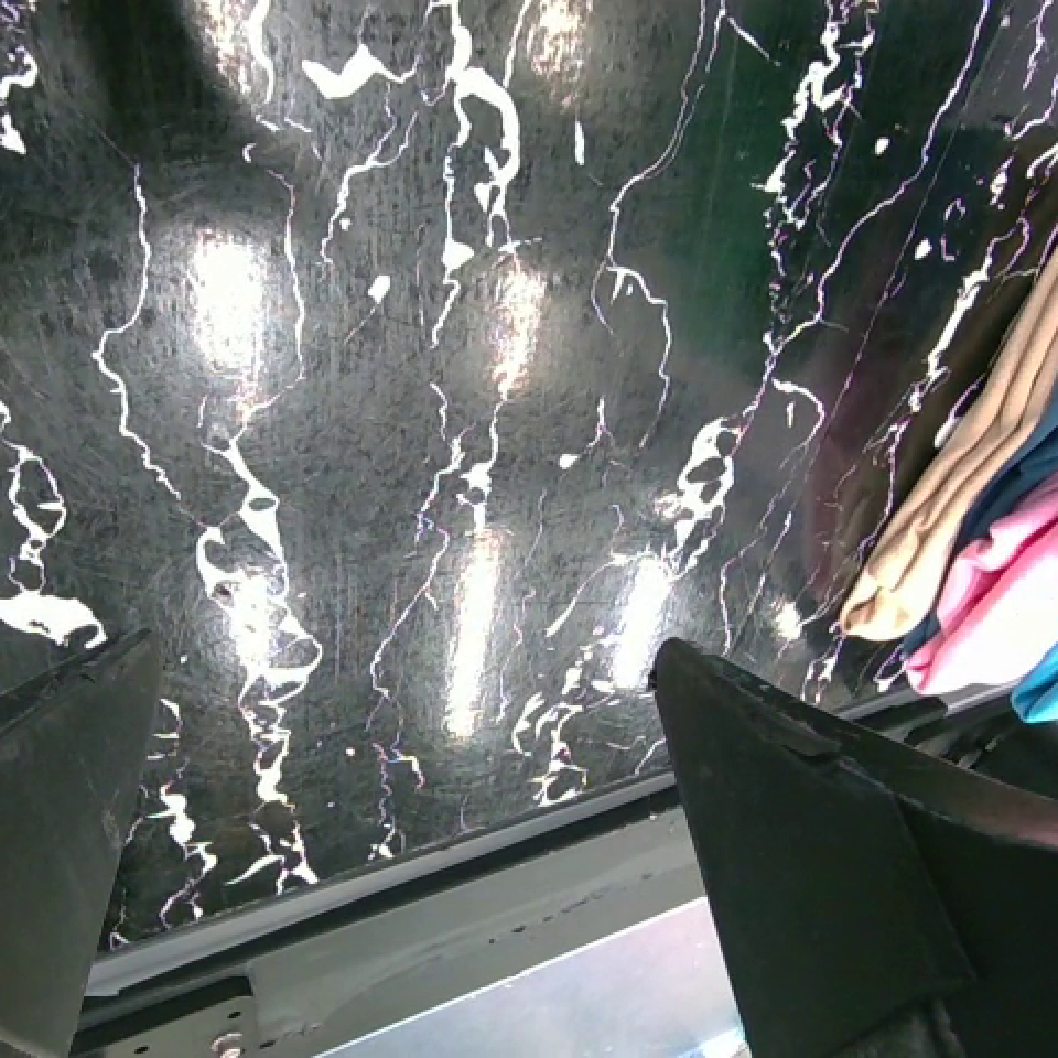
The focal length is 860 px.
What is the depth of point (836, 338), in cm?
28.6
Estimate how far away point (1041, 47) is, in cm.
24.6
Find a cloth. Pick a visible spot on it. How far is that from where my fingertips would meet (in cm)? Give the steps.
Where the fingertips would meet: at (411, 649), depth: about 14.9 cm
Cloth: at (891, 596), depth: about 38.5 cm
Forward = object depth - fingertip depth = 38.5 - 14.9 = 23.6 cm
Right of the fingertips: about 21.4 cm
Down from the fingertips: about 0.7 cm
Distance = sqrt(forward^2 + right^2 + down^2) = sqrt(23.6^2 + 21.4^2 + 0.7^2) = 31.9 cm
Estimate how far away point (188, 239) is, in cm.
18.4
